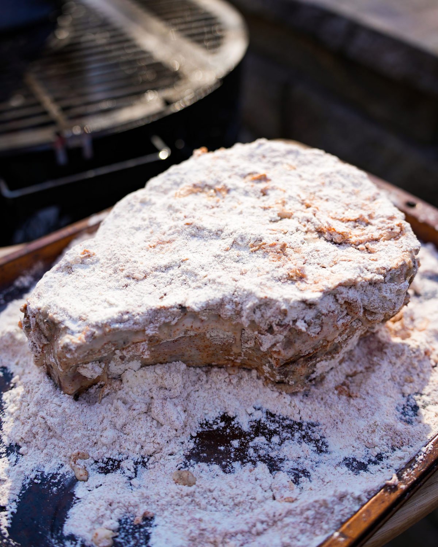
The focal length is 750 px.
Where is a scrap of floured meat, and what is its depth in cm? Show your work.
Position in the image: (228, 271)
Edges: (23, 320), (409, 227)
Size in the image = √((409 - 23)² + (320 - 227)²) = 397 px
Physical size ≈ 21.0 cm
Distance = focal length · physical size / size in the image = 750 · 21.0 / 397 = 39.7 cm
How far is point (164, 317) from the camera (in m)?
0.379
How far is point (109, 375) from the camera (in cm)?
39.9
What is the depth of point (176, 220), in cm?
41.5
